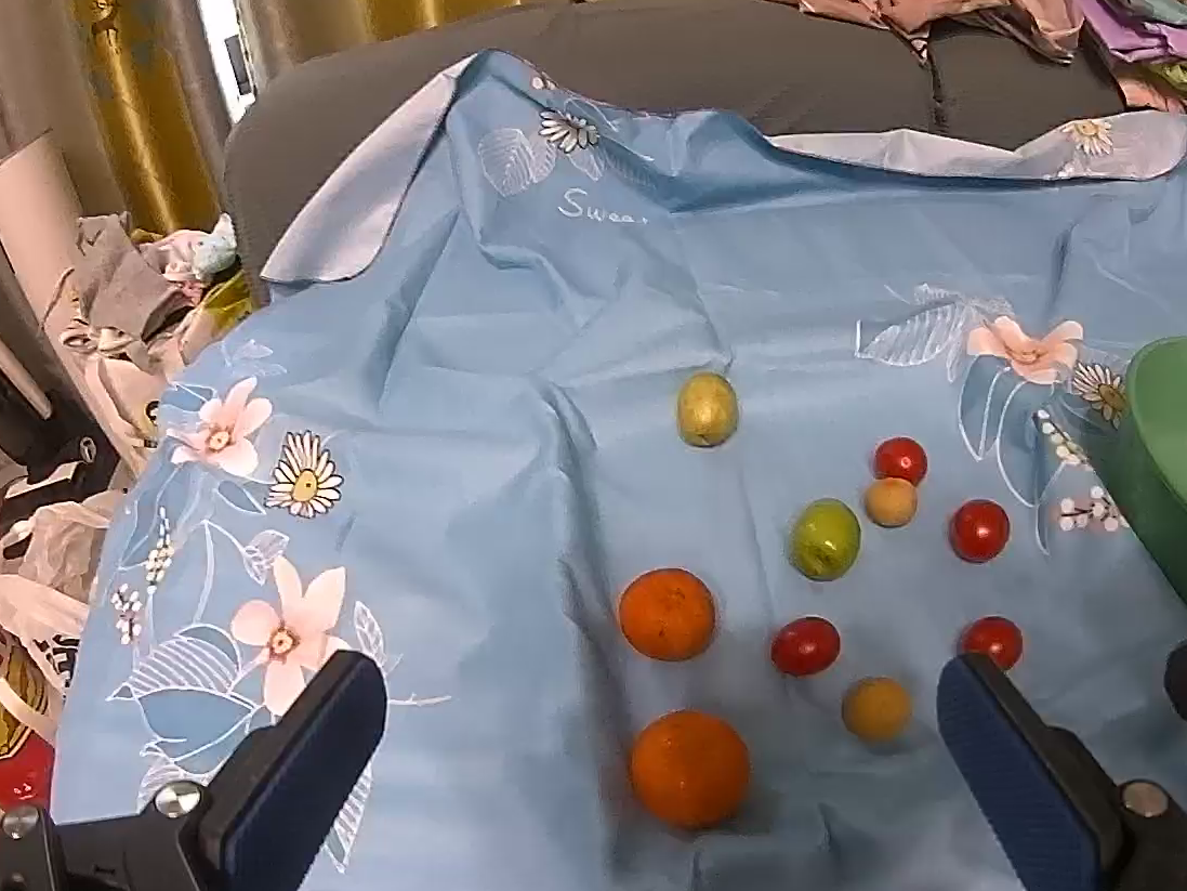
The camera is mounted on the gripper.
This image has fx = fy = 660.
Suppose a sheet of paper hides the photo's left half. Would most of the green fruit at pixel (827,535) be hidden? Format: JSON -> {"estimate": "no"}
Would rotating the camera to the right push the green fruit at pixel (827,535) further from the centre of view? Format: JSON -> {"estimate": "no"}
